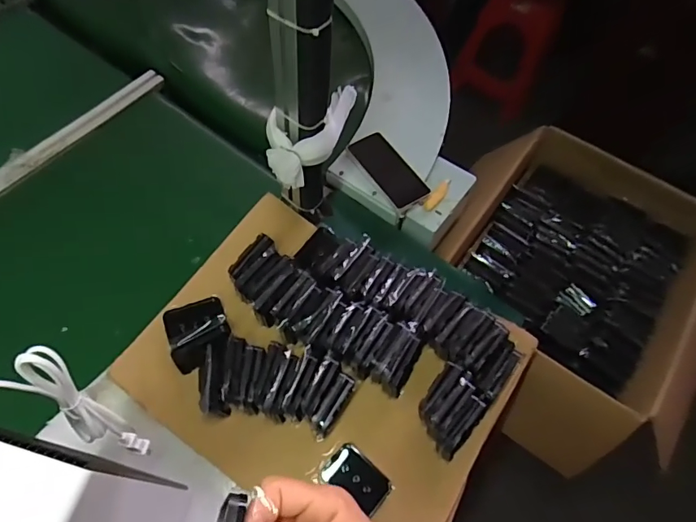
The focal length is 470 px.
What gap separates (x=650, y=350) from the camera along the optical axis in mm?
888

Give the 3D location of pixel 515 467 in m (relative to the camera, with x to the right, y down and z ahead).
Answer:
(0.491, 0.607, 1.405)

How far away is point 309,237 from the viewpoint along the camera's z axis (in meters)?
0.780

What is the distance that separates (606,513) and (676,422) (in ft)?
2.023

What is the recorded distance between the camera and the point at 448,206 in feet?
2.778

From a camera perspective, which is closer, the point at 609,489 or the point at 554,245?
the point at 554,245

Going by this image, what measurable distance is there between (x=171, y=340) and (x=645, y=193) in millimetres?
991

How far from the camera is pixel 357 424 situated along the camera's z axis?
0.662 m

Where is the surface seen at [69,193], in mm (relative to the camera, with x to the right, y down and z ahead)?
(-549, -132, 901)

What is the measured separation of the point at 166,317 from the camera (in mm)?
688

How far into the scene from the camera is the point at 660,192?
1008 mm

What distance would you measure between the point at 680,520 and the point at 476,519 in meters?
0.537

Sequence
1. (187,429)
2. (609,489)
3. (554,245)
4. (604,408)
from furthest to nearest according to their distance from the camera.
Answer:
(609,489), (554,245), (604,408), (187,429)

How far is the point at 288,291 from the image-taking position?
0.689 meters

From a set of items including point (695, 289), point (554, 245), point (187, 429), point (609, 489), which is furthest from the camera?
point (609, 489)

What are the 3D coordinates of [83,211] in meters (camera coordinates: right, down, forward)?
(-0.533, -0.099, 0.922)

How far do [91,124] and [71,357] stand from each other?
1.511ft

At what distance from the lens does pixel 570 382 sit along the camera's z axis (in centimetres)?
84.0

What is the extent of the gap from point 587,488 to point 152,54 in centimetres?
150.6

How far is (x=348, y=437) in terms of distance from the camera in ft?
2.141

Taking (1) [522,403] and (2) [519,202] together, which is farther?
(2) [519,202]

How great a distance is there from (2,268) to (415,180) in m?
0.779

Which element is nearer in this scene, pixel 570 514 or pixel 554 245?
pixel 554 245
